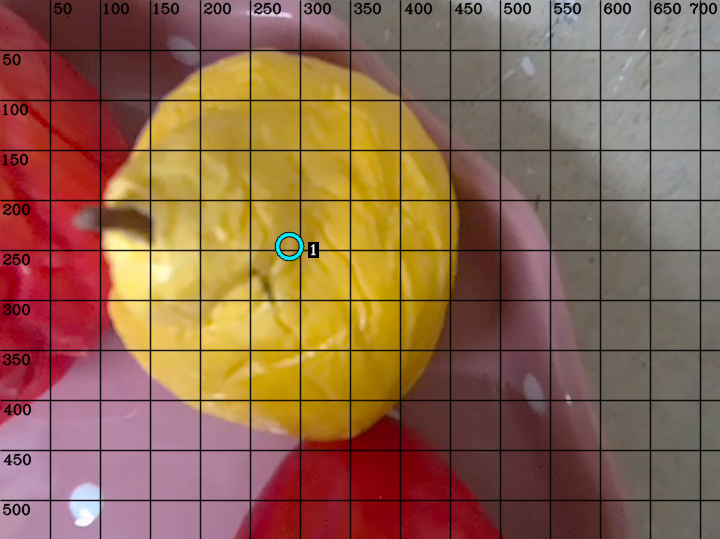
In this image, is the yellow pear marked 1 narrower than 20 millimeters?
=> No.
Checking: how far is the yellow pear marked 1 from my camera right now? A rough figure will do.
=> 82 millimeters.
